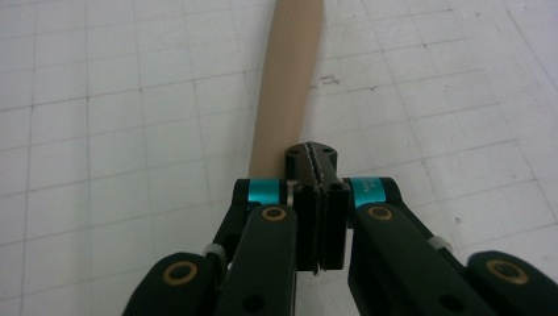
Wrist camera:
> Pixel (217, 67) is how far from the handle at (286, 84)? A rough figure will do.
Straight line: 4 cm.
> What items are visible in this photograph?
A robotic gripper, a long beige object and a white surface with grid lines.
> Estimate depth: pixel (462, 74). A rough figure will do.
Approximately 14 cm.
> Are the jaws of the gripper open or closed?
The jaws of the gripper are closed.
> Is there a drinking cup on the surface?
No, there is no drinking cup on the surface.
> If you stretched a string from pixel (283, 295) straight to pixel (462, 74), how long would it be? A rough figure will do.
My estimate is 15 cm.
